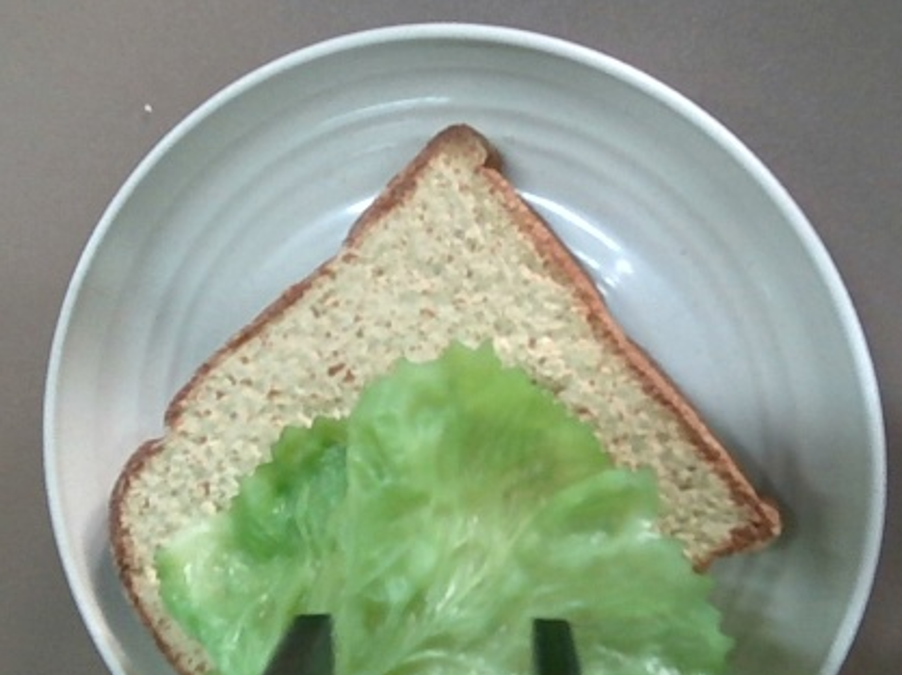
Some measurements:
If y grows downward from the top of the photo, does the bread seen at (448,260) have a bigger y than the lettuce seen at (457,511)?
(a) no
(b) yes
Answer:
(a) no
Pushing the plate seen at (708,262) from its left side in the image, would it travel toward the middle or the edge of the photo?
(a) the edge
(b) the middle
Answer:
(a) the edge
